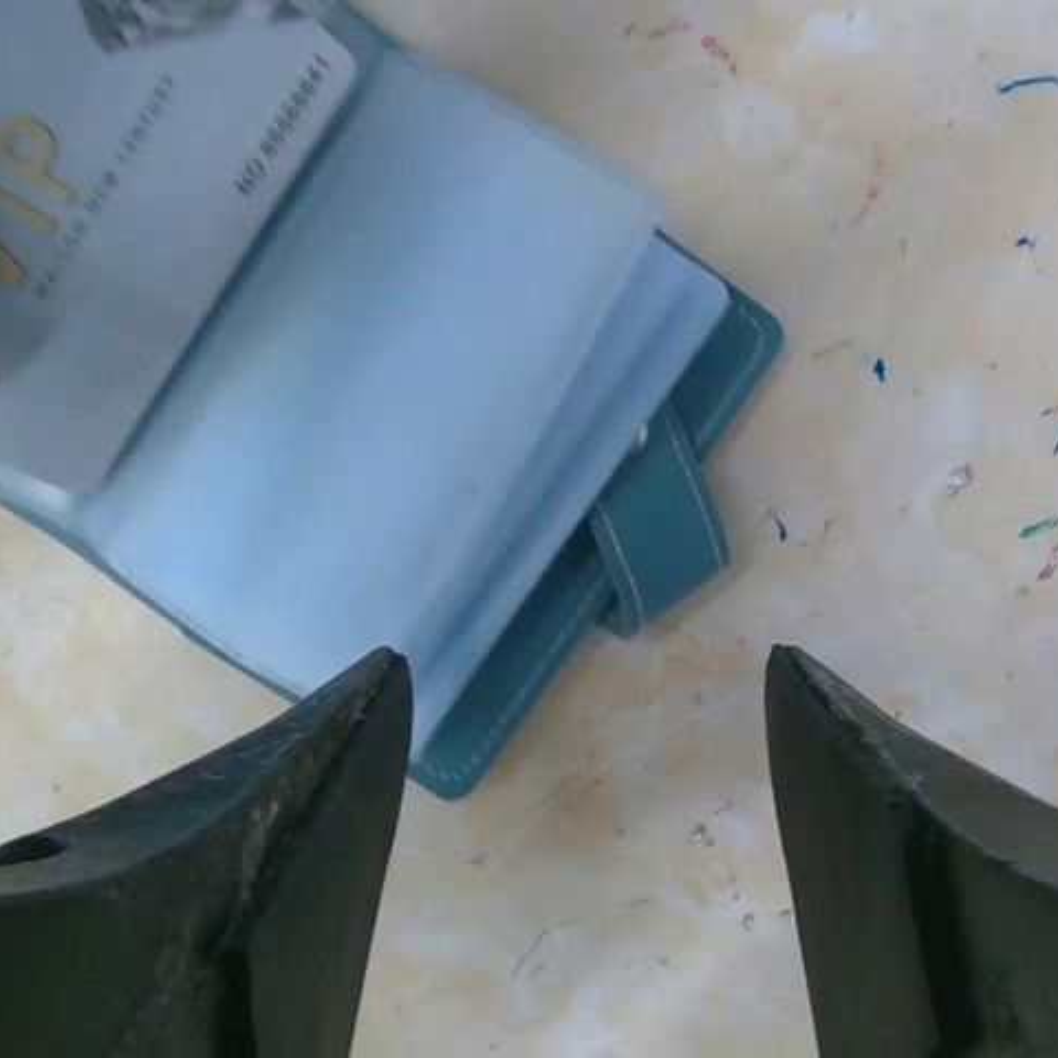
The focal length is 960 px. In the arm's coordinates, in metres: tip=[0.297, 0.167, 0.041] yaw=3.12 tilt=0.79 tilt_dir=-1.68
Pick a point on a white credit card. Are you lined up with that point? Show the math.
White credit card: pixel (58, 144)
Going straight down, the gripper lands at: (578, 637)
Error right in the picture ≈ -0.077 m
Error up in the picture ≈ 0.076 m
Picture right, in the arm's axes = (cos(yaw), sin(yaw)) = (cos(3.12), sin(3.12)) = (-1.000, 0.022)
Picture up, in the arm's axes = (-sin(yaw), cos(yaw)) = (-0.022, -1.000)
Move = error right × picture right + error up × picture up = -0.077 × (-1.000, 0.022) + 0.076 × (-0.022, -1.000) = (0.075, -0.078) m
Target = tip + move = (0.297, 0.167) + (0.075, -0.078) = (0.372, 0.089) m
Length of the move = √(0.075² + (-0.078)²) = 0.108 m
Lined up (within 0.02 m)? 0.108 ≥ 0.02, so no
